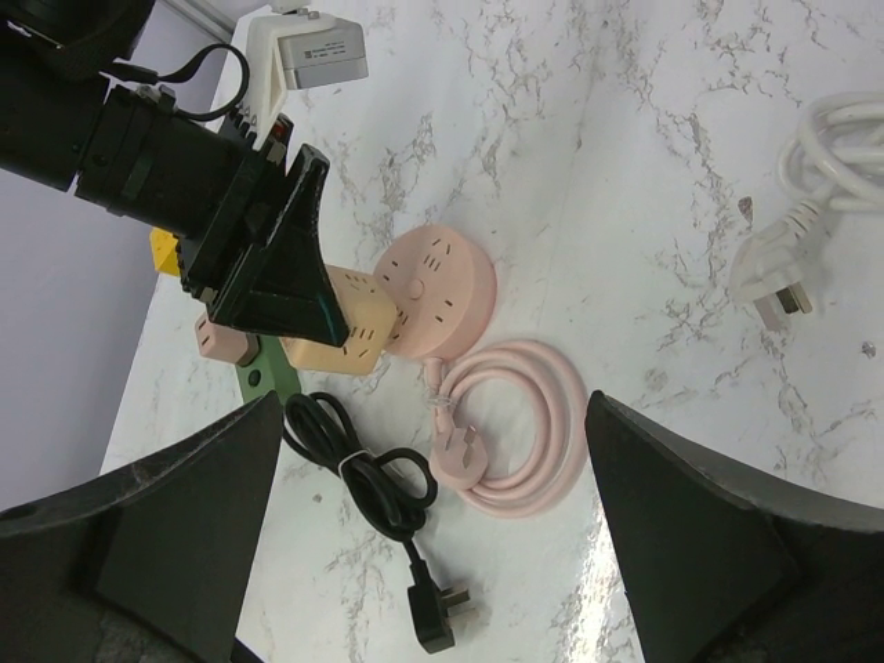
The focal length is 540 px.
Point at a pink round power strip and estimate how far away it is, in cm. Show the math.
Position in the image: (439, 279)
Opposite edges: (427, 225), (447, 359)
Span in pixels = √((447 - 427)² + (359 - 225)²) = 135 px
Physical span ≈ 10.0 cm
Depth = focal length × physical span / span in pixels = 540 × 10.0 / 135 = 40.0 cm
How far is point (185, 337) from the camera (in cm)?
64.0
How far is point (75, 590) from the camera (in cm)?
6.5
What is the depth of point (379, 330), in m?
0.35
